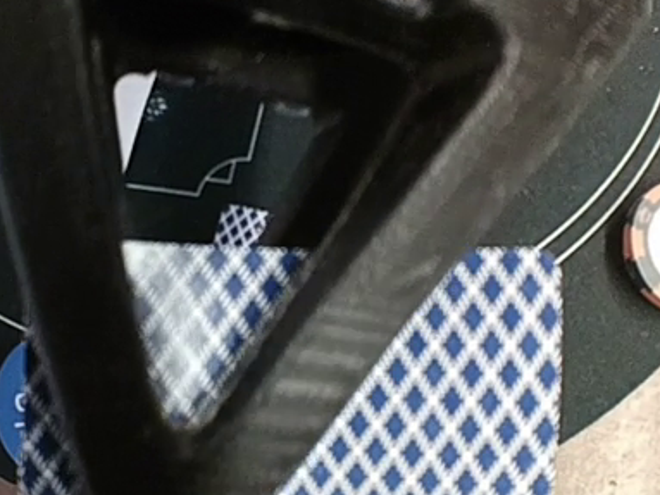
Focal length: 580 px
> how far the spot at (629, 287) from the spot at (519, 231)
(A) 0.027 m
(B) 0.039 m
B
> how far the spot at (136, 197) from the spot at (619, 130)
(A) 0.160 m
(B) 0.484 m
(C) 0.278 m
A
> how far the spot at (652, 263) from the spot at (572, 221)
0.028 m
